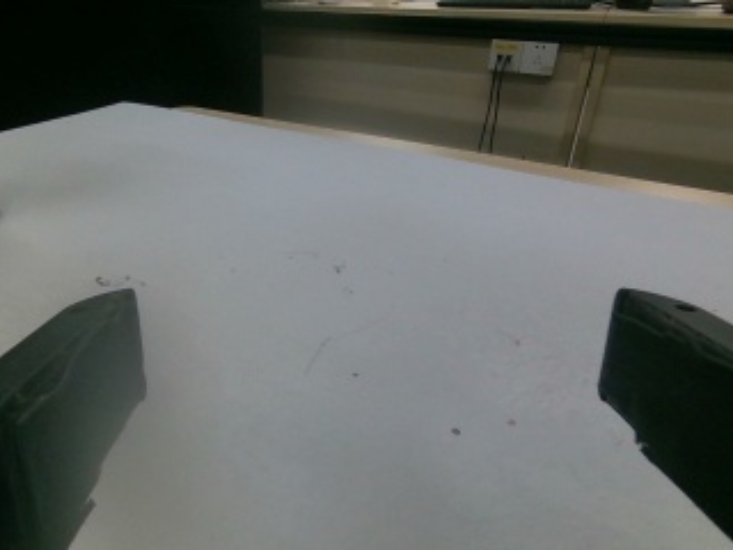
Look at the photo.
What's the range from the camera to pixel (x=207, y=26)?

1.207 metres

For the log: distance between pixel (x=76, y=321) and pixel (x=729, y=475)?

0.094 metres

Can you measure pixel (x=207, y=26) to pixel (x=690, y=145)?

1.258 metres

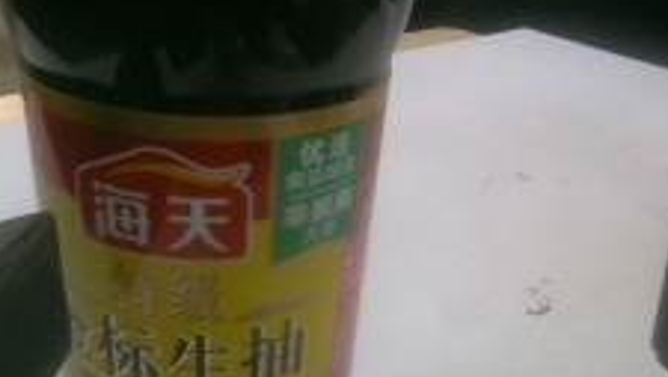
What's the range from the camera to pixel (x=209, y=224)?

0.092 metres

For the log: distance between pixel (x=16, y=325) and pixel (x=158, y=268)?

0.024 metres

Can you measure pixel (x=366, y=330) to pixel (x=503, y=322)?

0.057 metres

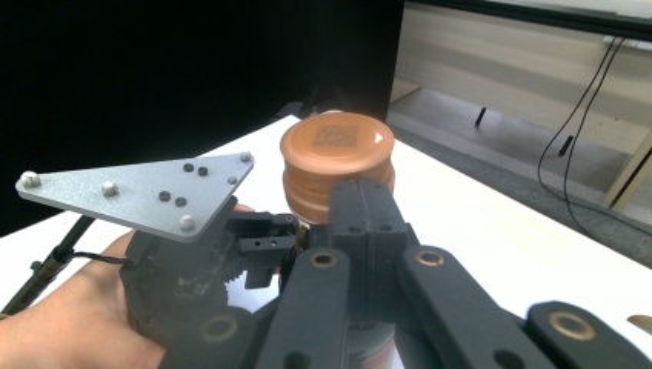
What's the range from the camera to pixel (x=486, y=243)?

0.374 metres

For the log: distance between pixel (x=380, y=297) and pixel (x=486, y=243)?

0.338 metres

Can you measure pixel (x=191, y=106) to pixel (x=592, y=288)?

0.922 metres

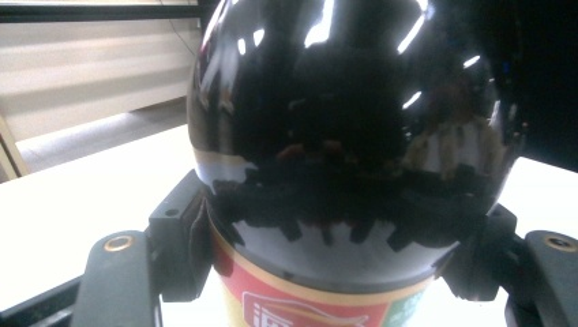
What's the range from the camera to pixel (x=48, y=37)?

1.053 metres

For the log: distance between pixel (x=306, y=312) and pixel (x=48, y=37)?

1.400 metres

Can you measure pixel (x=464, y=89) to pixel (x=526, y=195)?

0.359 metres

